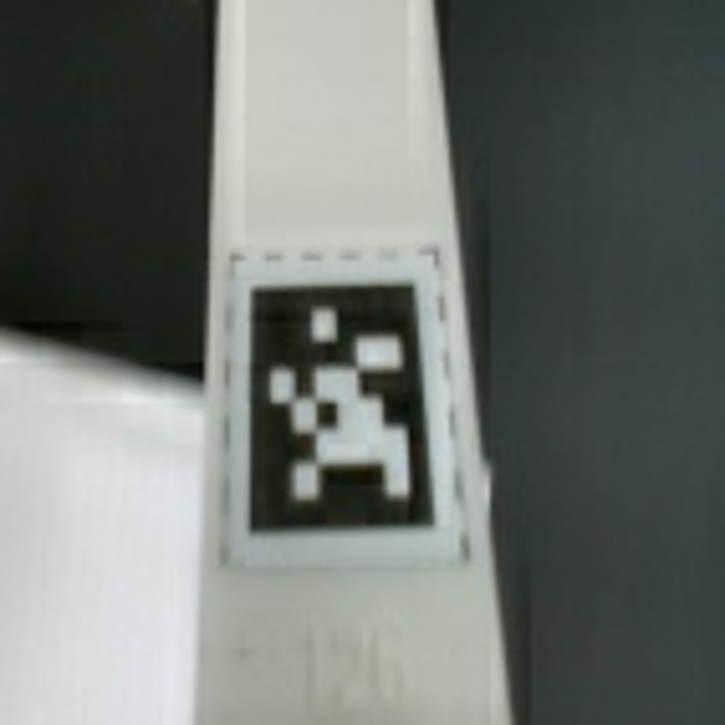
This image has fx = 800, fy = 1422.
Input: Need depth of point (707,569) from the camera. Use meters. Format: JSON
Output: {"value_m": 0.283}
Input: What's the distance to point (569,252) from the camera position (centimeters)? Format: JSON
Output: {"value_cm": 27.9}
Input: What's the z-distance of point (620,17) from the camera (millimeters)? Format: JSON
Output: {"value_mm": 285}
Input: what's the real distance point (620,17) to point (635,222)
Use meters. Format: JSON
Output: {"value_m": 0.039}
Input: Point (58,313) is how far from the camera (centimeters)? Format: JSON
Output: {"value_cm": 24.7}
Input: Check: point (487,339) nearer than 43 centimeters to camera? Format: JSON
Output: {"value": true}
